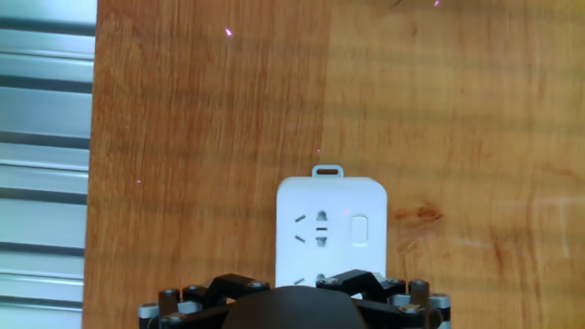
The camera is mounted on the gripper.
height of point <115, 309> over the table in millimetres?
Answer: 0mm
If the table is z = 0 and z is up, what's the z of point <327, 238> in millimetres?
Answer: 28mm
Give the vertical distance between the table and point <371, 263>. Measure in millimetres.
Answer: 28mm
